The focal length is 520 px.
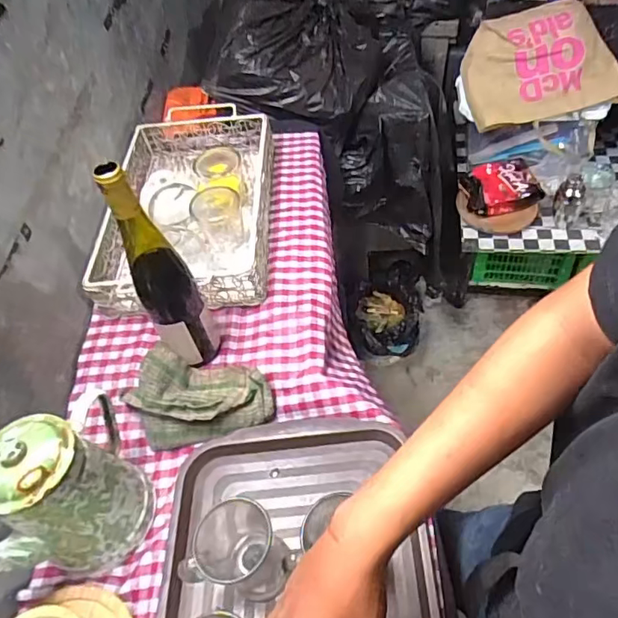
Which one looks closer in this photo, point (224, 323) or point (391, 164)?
point (224, 323)

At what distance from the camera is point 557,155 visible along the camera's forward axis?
1.394 meters

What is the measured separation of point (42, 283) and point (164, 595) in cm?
42.3

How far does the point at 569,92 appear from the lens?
4.117 ft

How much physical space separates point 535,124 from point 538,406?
124.1 cm

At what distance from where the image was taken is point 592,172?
1392 mm

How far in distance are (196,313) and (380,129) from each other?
0.636 metres

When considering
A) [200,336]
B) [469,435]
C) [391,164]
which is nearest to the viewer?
[469,435]

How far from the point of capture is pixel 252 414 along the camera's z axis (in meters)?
0.744

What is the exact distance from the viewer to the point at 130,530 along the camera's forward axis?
67.2 cm

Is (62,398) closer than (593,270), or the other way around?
(593,270)

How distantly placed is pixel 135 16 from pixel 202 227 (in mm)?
607

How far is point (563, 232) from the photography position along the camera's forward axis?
1.354 meters

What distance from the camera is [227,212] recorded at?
839 millimetres

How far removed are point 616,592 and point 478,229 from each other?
119.3 centimetres

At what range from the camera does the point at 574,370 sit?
0.359m

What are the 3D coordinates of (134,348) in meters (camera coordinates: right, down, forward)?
(-0.257, 0.056, 0.818)

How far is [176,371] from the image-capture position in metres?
0.754

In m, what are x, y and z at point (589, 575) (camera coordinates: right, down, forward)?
(0.155, 0.146, 0.286)

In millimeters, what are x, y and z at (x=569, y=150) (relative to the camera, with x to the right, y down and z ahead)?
(728, -442, 1361)

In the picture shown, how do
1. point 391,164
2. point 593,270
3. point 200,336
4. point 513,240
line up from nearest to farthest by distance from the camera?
point 593,270 → point 200,336 → point 391,164 → point 513,240

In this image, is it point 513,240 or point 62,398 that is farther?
point 513,240

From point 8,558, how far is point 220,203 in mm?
512
